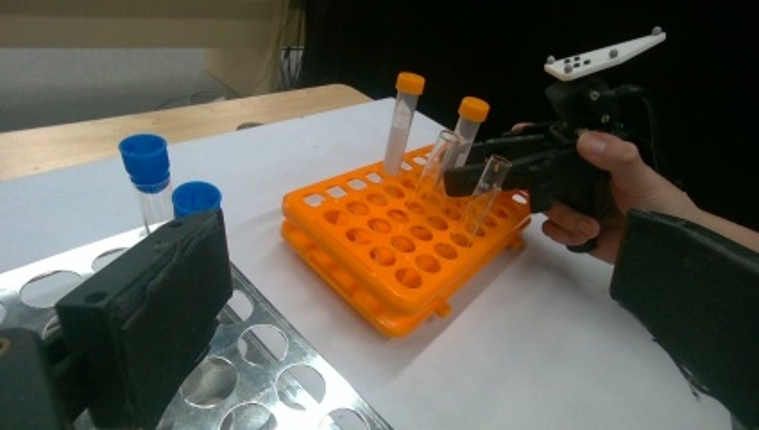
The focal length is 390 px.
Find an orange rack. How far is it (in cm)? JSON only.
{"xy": [383, 244], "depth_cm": 26.3}
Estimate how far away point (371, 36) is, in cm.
139.0
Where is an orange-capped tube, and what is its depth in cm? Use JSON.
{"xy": [409, 83], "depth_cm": 29.7}
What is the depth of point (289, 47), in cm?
173.0
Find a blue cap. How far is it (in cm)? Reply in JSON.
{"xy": [196, 196], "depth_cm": 13.9}
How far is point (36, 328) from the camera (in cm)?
13.4
